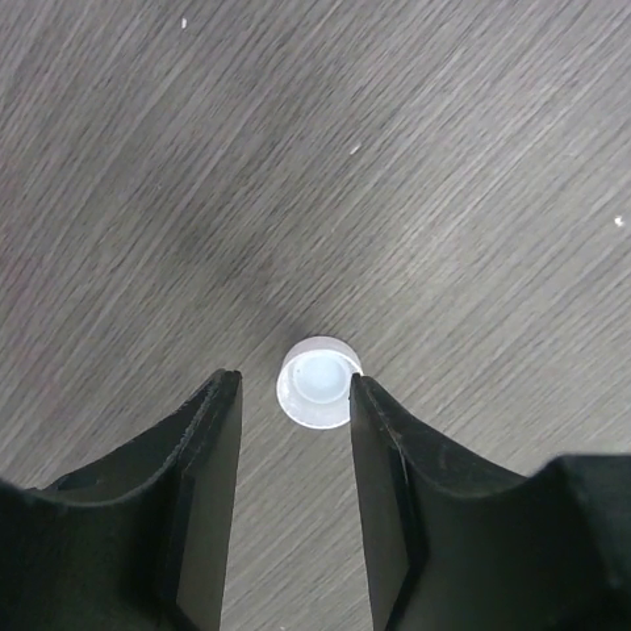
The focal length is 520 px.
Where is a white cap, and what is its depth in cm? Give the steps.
Position in the image: (318, 368)
Edge pixels: (306, 427), (328, 337)
Span in pixels = sqrt((328 - 306)**2 + (427 - 337)**2) = 93 px
True span ~ 3.3 cm
Distance = focal length * true span / span in pixels = 520 * 3.3 / 93 = 18.5 cm
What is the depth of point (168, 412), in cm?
20.0
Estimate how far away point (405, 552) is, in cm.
7.1
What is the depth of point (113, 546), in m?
0.051
